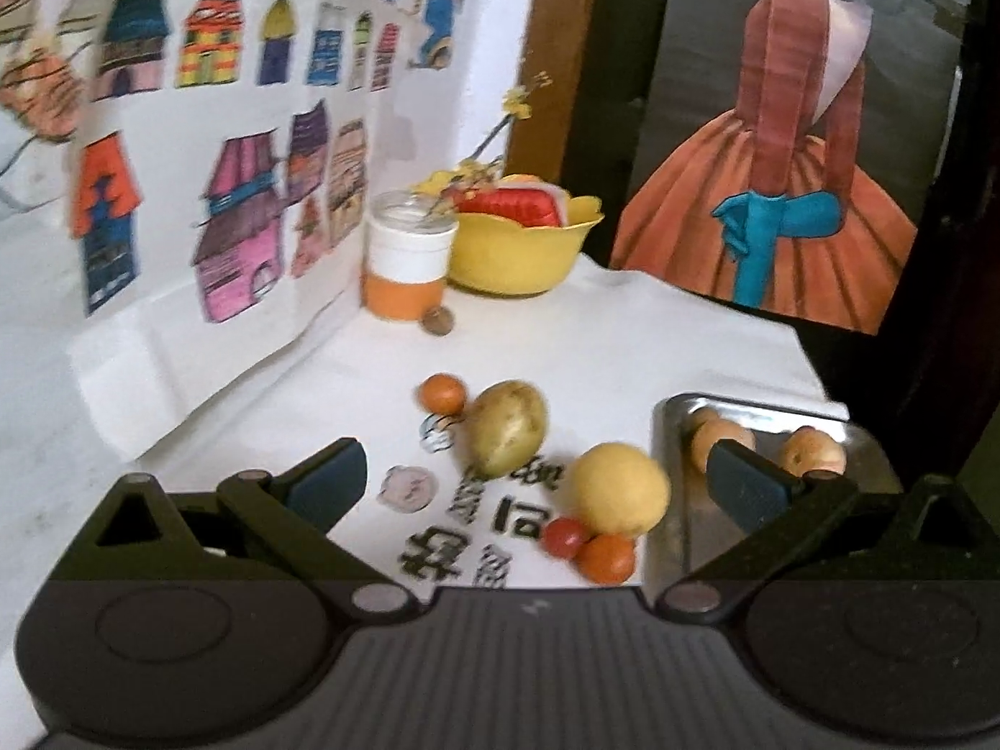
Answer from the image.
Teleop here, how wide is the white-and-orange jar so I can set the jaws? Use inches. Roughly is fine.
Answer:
3 in
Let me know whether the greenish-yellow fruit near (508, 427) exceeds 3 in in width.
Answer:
no
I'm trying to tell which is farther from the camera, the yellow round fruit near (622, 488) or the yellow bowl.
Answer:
the yellow bowl
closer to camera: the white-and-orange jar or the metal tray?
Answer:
the metal tray
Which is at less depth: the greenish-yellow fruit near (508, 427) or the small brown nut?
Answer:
the greenish-yellow fruit
